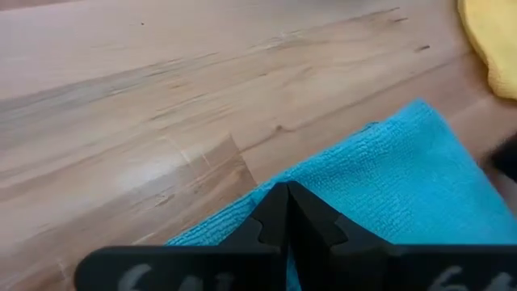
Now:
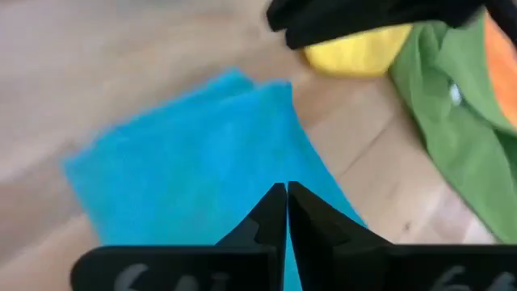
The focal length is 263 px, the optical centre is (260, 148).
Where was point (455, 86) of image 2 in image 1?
out of view
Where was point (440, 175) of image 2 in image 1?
out of view
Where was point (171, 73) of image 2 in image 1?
[342, 77]
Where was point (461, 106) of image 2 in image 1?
out of view
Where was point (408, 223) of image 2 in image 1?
out of view
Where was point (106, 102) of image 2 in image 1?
[273, 98]
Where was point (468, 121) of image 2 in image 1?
out of view
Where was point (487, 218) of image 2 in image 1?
out of view
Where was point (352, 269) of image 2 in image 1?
on the gripper
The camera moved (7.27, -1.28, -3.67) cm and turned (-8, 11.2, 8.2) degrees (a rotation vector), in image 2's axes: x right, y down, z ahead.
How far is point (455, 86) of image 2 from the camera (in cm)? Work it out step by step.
Same point in image 1: out of view, so can't triangulate
Depth by eye ≈ 27.3 cm
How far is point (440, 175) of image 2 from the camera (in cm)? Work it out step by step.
Same point in image 1: out of view, so can't triangulate
Depth by eye ≈ 26.5 cm
